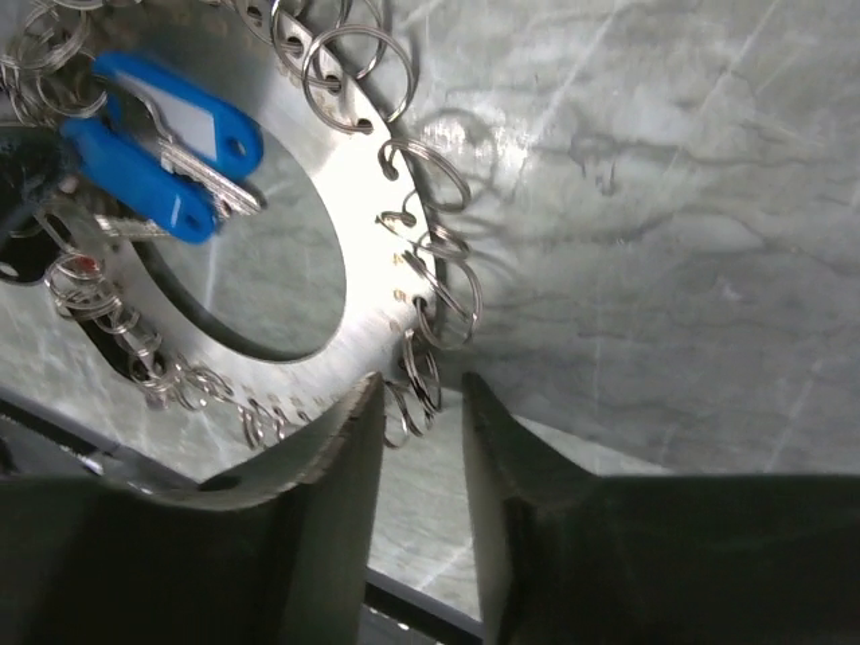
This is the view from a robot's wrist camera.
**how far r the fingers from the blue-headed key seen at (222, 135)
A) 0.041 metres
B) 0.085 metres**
B

